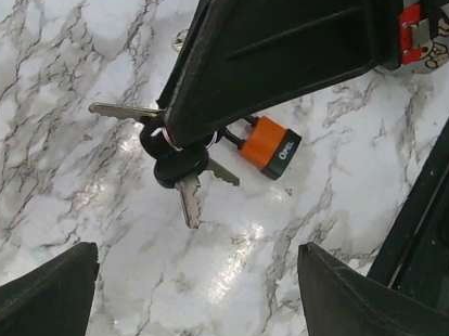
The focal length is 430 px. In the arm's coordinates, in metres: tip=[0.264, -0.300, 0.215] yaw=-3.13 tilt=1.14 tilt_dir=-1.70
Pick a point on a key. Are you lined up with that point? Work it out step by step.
Key: at (182, 176)
Where the gripper would land if it went straight down: (130, 282)
Offset right in the picture ≈ -0.005 m (measured in the arm's xy plane; from this camera angle, the point appears right of the landing spot)
Offset up in the picture ≈ 0.028 m
Picture right, in the arm's axes = (cos(yaw), sin(yaw)) = (cos(-3.13), sin(-3.13)) = (-1.000, -0.012)
Picture up, in the arm's axes = (-sin(yaw), cos(yaw)) = (0.012, -1.000)
Move = offset right × picture right + offset up × picture up = -0.005 × (-1.000, -0.012) + 0.028 × (0.012, -1.000) = (0.005, -0.028) m
New position = tip + move = (0.264, -0.300) + (0.005, -0.028) = (0.269, -0.328) m
Length of the move = √(0.005² + (-0.028)²) = 0.028 m
Lined up (within 0.02 m)? 0.028 ≥ 0.02, so no
